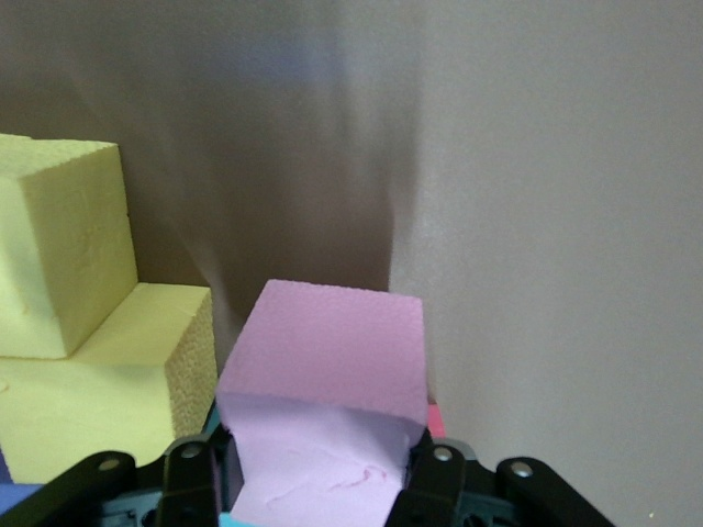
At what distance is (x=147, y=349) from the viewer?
15.0 cm

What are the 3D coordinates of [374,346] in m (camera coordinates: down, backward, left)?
(0.025, -0.136, -0.006)

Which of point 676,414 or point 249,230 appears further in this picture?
point 676,414

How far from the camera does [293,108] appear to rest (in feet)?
0.540

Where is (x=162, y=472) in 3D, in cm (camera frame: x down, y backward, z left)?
(5.5, -11.3, 5.2)

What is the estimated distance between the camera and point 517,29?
15.7cm

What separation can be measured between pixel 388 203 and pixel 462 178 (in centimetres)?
3.3

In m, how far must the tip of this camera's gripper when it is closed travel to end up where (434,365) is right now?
0.077

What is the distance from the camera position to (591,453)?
0.254m

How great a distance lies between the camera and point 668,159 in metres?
0.180

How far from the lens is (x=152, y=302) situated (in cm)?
17.9

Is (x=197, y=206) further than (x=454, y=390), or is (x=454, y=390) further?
(x=454, y=390)

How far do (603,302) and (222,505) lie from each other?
191 millimetres

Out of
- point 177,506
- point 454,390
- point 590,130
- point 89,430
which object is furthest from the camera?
point 454,390

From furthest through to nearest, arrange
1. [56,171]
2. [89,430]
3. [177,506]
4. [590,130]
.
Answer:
[590,130]
[89,430]
[56,171]
[177,506]

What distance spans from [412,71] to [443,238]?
0.070 metres

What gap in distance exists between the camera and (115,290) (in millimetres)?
171

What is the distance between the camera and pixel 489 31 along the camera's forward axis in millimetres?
156

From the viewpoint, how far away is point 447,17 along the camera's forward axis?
0.154 m

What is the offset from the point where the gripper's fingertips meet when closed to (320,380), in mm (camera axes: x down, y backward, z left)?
(-30, 44, 0)

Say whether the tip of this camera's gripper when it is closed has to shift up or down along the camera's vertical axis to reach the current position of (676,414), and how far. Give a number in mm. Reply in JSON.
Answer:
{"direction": "down", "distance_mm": 22}

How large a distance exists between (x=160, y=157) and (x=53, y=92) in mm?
43

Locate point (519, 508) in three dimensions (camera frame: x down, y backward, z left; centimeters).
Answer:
(5.7, -10.0, -3.9)

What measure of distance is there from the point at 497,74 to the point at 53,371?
7.53 inches

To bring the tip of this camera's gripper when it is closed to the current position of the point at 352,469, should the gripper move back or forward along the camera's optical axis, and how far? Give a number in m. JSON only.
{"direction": "back", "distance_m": 0.040}

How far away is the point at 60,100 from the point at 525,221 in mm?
194

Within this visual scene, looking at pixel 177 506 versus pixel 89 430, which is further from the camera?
pixel 89 430
